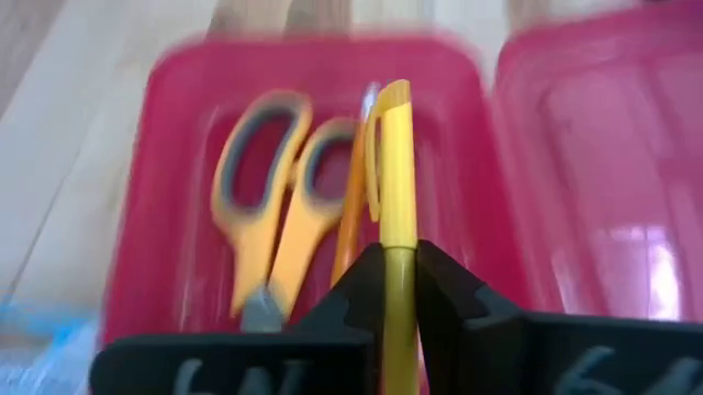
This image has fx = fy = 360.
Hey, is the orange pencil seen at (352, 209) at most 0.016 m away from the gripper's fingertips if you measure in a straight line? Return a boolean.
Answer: false
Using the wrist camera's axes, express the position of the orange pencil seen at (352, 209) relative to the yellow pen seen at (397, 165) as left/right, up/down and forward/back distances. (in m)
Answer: left: 0.013 m, down: 0.014 m, forward: 0.038 m
